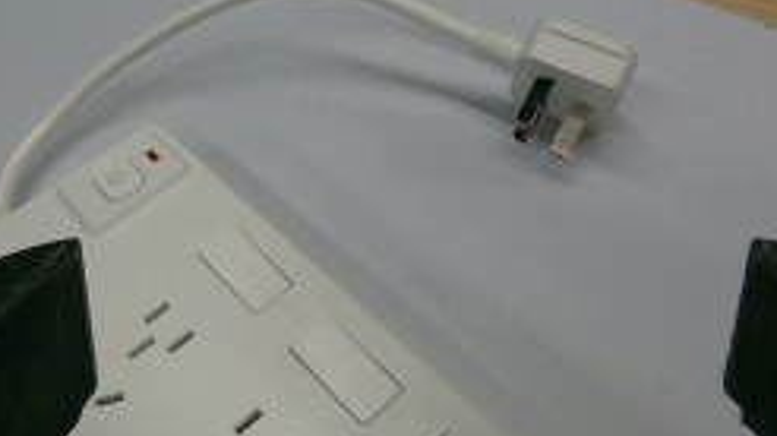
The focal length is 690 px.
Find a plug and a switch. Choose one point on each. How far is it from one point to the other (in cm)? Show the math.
Plug: at (573, 67), depth ≈ 21.8 cm
Switch: at (355, 377), depth ≈ 17.2 cm
Difference in the image plane ≈ 11.2 cm
Depth difference = 21.8 - 17.2 = 4.6 cm
Distance = √(difference in the image plane² + depth difference²) = √(11.2² + 4.6²) = 12.1 cm
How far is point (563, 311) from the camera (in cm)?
20.3
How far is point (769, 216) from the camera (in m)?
0.213
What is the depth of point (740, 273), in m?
0.203
